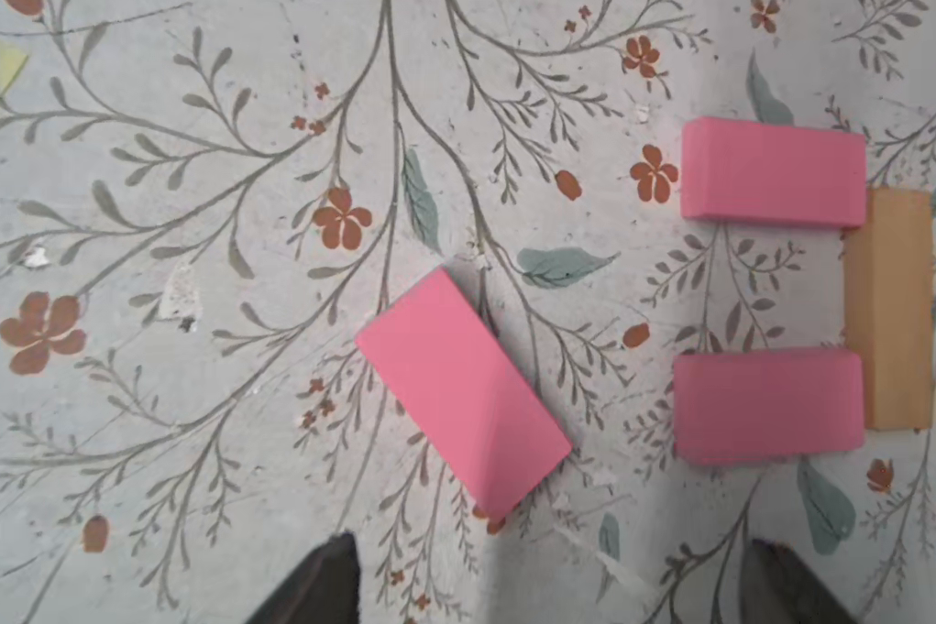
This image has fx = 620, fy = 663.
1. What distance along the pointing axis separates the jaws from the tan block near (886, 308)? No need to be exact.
4 in ahead.
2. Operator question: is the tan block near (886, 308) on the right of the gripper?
yes
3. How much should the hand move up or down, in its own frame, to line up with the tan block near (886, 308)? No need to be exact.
You'd move 1 in down.
